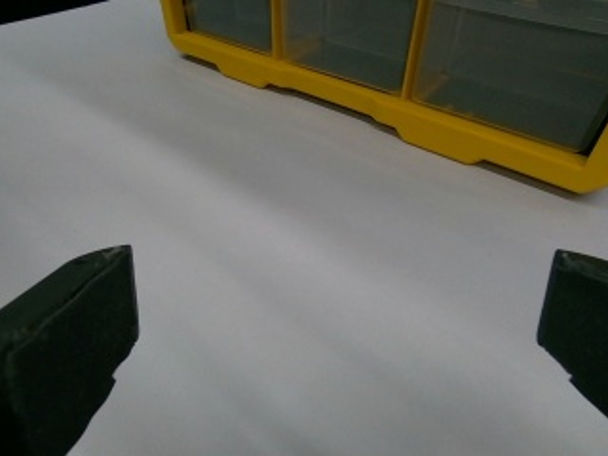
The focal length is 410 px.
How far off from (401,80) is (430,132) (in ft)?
0.14

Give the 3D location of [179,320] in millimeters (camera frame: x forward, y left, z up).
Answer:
(187, 57, -42)

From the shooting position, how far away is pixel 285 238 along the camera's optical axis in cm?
22.6

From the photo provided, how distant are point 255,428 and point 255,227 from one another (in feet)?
0.36

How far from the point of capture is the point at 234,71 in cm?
37.2

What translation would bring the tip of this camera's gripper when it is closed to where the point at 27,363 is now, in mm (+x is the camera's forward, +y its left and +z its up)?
(-60, 43, -11)

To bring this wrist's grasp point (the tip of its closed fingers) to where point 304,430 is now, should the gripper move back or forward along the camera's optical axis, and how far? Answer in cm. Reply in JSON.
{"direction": "forward", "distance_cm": 3.9}

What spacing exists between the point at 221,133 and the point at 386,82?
5.00 inches

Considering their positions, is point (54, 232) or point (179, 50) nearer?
point (54, 232)

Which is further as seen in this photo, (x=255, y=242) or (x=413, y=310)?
(x=255, y=242)

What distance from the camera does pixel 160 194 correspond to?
0.26 m

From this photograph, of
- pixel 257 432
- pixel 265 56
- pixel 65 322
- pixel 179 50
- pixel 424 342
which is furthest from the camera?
pixel 179 50

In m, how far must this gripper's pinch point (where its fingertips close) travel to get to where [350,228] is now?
0.12

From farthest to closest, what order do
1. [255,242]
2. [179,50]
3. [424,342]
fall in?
[179,50] > [255,242] > [424,342]

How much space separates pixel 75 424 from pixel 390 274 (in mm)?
164

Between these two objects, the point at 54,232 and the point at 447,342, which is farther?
the point at 54,232

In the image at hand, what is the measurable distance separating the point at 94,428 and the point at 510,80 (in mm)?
275

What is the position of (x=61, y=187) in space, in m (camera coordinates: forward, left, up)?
(0.261, 0.155, 0.026)

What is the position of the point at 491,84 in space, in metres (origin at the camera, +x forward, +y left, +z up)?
(0.255, -0.115, 0.088)

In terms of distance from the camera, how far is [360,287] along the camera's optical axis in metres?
0.20

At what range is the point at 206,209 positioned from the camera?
0.24 meters

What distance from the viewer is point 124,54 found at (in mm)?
433

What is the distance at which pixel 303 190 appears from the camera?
25.7cm

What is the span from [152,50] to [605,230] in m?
0.43

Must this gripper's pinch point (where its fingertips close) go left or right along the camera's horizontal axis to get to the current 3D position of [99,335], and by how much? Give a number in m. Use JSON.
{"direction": "left", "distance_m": 0.041}

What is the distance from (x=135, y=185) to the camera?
0.26 metres

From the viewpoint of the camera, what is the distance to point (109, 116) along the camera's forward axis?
12.99 inches
